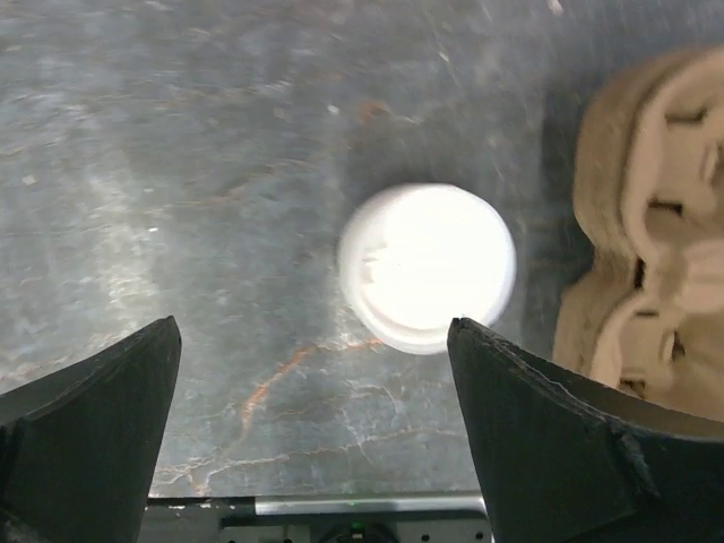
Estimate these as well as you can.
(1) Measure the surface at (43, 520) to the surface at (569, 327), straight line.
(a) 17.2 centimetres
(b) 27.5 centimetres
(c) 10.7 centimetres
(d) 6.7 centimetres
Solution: b
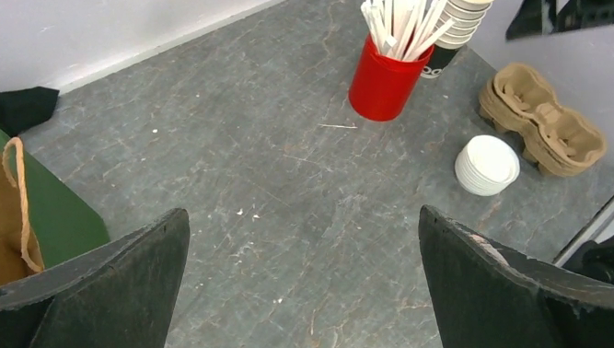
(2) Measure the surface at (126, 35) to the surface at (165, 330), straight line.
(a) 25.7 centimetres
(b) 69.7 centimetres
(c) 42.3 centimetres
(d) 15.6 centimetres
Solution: b
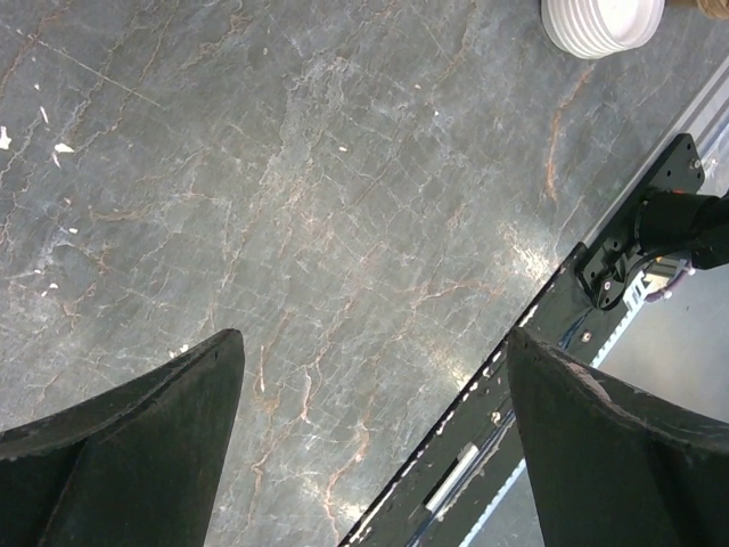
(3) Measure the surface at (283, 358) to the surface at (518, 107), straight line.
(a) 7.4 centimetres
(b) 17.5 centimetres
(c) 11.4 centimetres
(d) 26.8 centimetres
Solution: d
